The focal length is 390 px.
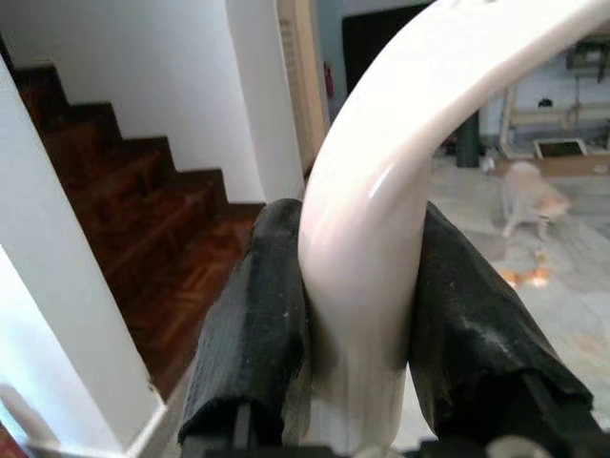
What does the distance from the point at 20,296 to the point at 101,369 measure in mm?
233

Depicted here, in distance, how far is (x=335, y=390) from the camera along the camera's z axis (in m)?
0.073

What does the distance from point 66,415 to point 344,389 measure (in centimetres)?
99.9

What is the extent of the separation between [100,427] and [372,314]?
976 millimetres

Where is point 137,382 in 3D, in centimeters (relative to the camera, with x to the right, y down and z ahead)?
(-38.4, 36.7, 88.6)

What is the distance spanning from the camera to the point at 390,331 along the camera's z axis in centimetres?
6.7

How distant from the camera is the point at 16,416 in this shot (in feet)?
2.939

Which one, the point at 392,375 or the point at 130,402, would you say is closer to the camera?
the point at 392,375

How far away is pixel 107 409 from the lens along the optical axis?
809mm

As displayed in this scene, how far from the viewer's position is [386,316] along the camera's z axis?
6.4 cm

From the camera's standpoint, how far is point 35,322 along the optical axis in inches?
27.38

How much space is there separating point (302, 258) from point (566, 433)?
53 millimetres

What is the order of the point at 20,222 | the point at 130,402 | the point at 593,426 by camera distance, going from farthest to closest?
the point at 130,402
the point at 20,222
the point at 593,426

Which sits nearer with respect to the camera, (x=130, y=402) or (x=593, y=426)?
(x=593, y=426)

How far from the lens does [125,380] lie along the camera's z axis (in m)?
0.854

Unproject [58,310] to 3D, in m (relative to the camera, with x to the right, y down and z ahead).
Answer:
(-0.453, 0.161, 0.709)

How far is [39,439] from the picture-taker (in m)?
0.927
